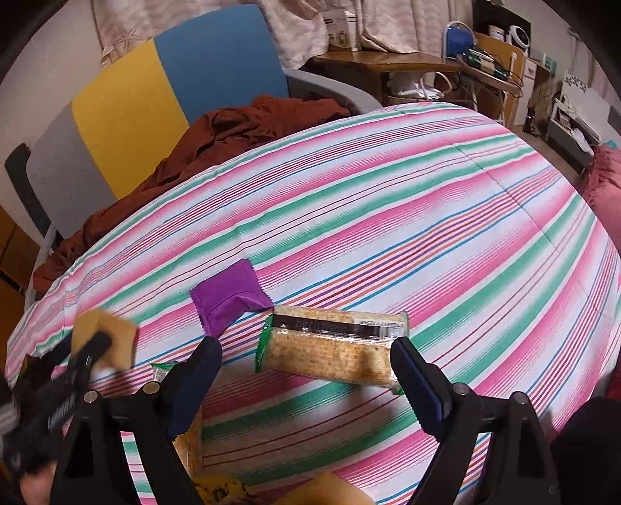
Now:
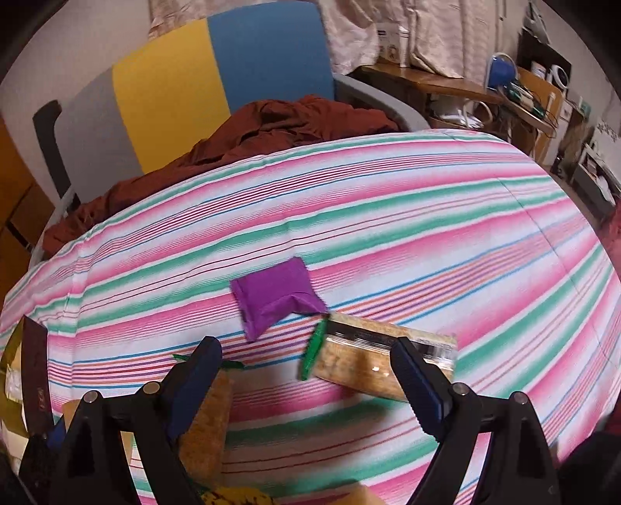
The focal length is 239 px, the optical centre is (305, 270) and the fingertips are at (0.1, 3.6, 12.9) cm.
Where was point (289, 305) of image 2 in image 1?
[240, 305]
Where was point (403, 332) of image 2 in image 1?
[346, 316]
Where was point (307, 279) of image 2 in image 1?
[254, 279]
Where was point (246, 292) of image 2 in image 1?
[201, 299]
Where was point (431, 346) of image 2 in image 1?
[376, 327]
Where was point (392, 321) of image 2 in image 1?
[338, 307]
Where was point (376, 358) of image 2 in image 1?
[320, 345]
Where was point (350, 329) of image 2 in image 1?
[292, 319]
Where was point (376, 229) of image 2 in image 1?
[320, 218]
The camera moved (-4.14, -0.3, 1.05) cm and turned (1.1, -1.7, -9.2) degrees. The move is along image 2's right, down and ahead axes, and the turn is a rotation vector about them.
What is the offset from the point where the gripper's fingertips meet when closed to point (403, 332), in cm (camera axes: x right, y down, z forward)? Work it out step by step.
Same point in image 1: (346, 316)
Lens distortion: too large to triangulate
Depth ≈ 15.3 cm
Right of the camera ≈ 6.9 cm
Down from the camera ≈ 4.4 cm
From the fingertips = (right, down, depth) - fingertips = (6.9, 4.4, 15.3) - (0.1, 3.6, 12.9) = (6.8, 0.8, 2.4) cm
Between the fingers? no
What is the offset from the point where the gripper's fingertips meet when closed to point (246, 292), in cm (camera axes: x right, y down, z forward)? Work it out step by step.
Same point in image 1: (201, 299)
Lens distortion: too large to triangulate
Depth ≈ 17.9 cm
Right of the camera = (x - centre x) * depth / focal length = (246 - 305) * 17.9 / 239 = -4.4 cm
Down from the camera = (y - centre y) * depth / focal length = (292 - 270) * 17.9 / 239 = 1.6 cm
From the fingertips = (right, down, depth) - fingertips = (-4.4, 1.6, 17.9) - (0.1, 3.6, 12.9) = (-4.5, -2.0, 5.0) cm
Between the fingers? no
